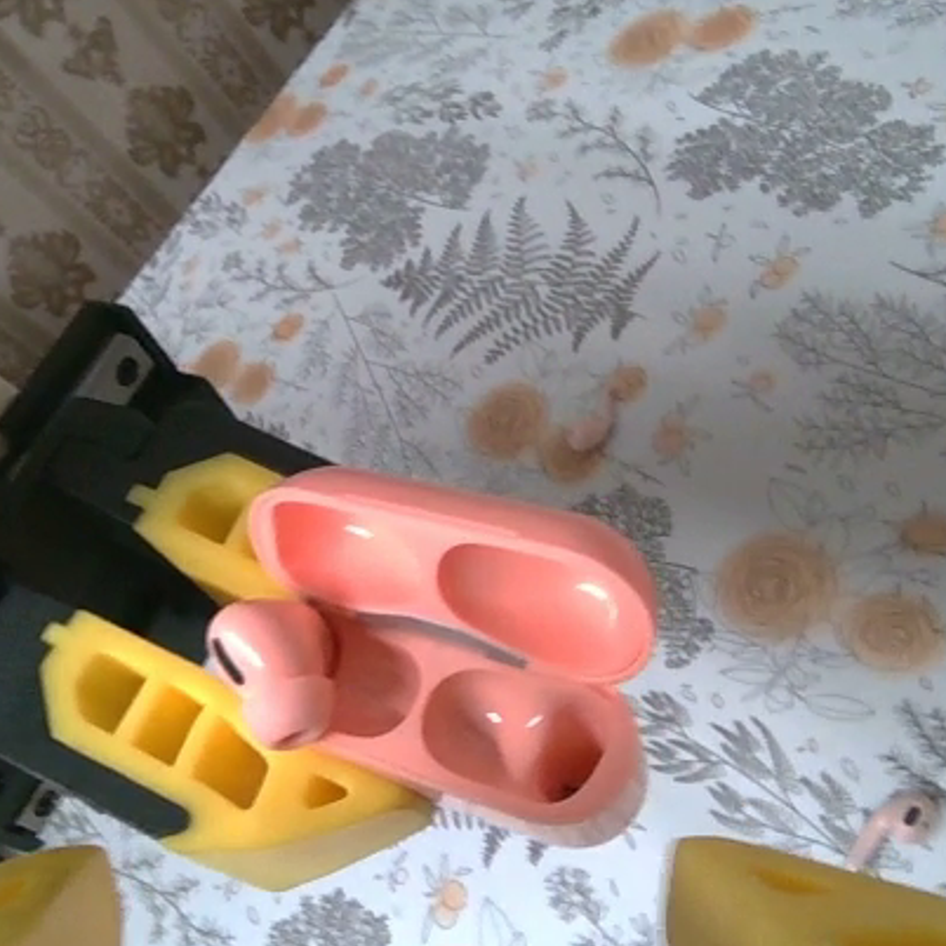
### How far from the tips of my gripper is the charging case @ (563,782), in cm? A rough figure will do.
4 centimetres in a straight line.

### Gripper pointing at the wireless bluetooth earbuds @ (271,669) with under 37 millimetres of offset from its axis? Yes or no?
yes

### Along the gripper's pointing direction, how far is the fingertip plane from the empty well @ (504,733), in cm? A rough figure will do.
That'd be 3 centimetres.

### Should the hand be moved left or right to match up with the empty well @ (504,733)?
Right, I think.

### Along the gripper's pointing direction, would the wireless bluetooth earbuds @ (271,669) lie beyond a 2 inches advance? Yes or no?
no

